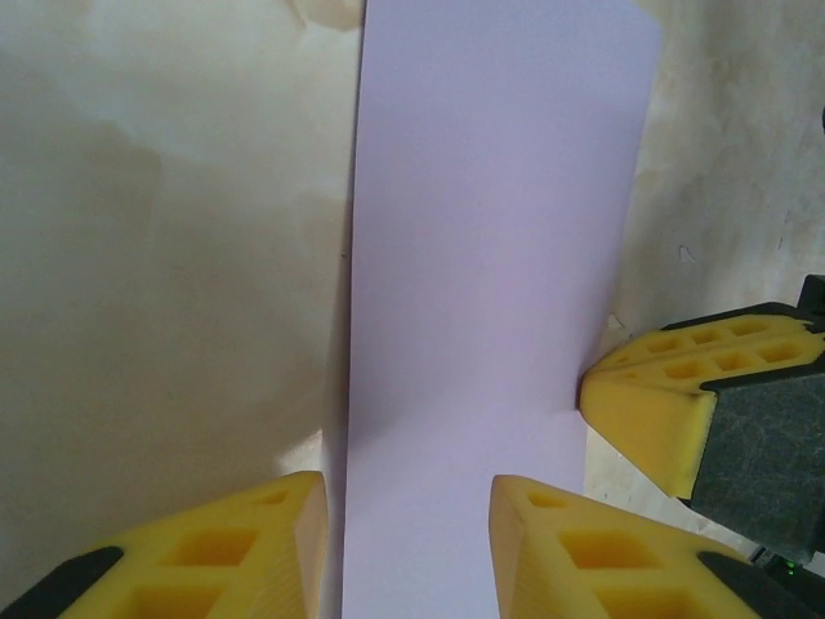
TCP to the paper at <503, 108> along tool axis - 5.8 centimeters
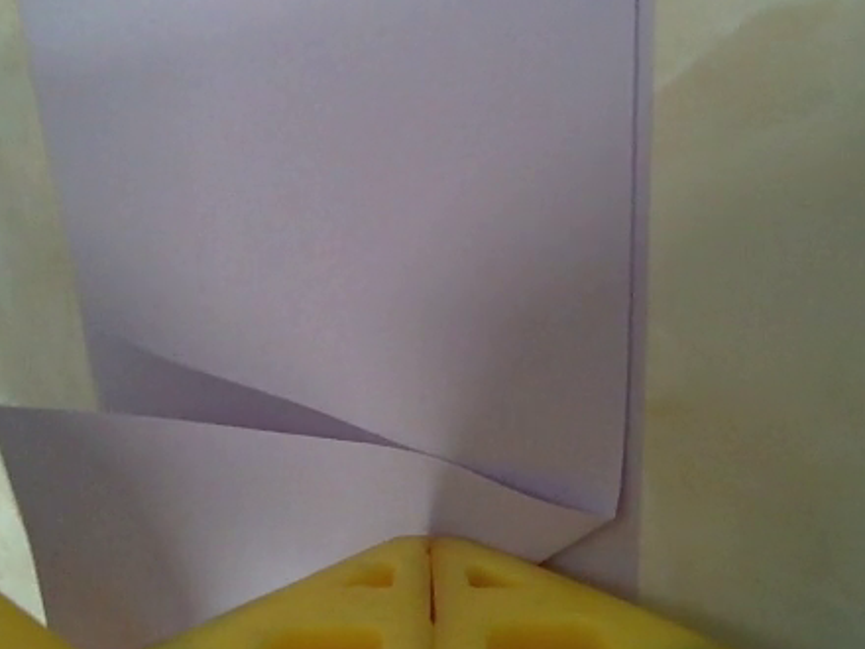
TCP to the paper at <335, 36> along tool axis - 1.7 centimeters
